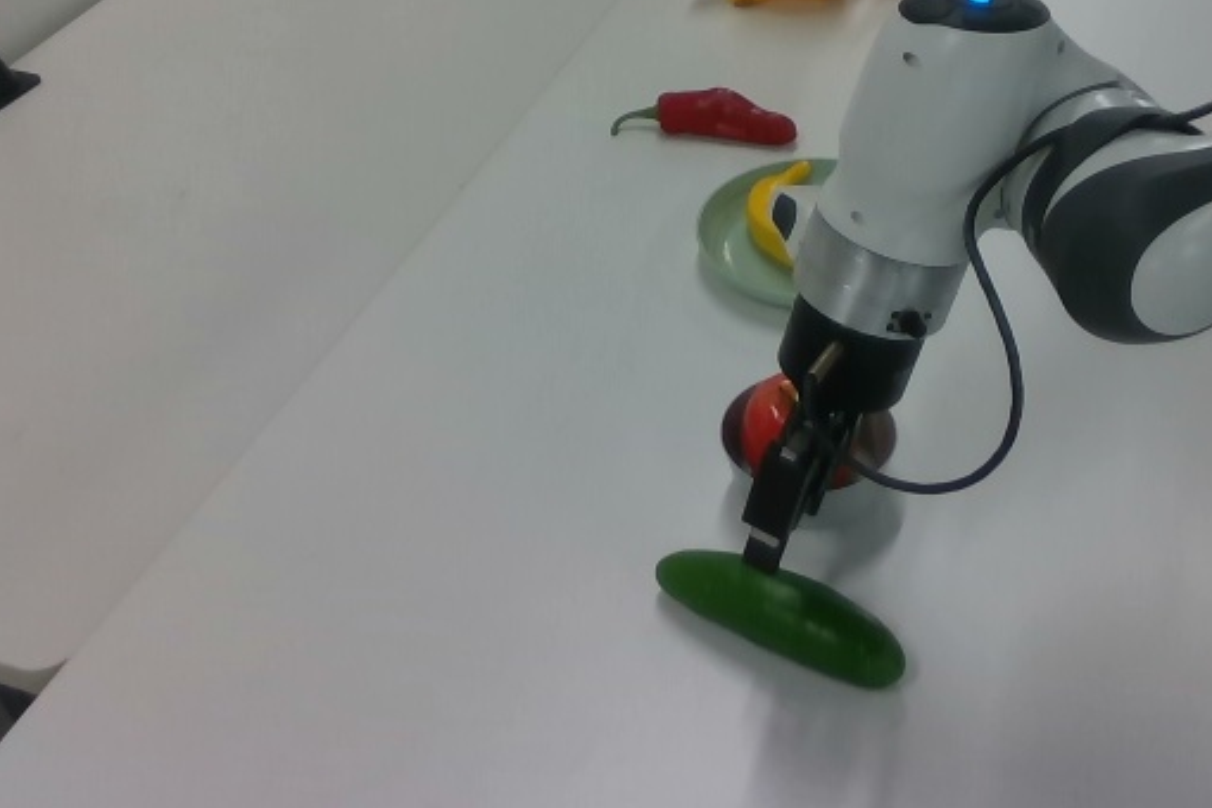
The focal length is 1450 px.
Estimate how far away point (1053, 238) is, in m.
0.69
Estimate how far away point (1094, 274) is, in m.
0.67
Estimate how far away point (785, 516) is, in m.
0.79
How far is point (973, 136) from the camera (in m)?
0.70
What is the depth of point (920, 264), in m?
0.73
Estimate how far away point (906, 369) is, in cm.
78.1
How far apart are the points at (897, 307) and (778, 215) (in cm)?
11.2
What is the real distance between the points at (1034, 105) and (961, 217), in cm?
6.6
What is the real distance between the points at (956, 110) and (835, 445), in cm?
21.8
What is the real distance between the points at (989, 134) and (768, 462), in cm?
21.2
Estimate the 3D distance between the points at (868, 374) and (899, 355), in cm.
1.9
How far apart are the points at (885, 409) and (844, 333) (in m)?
0.05
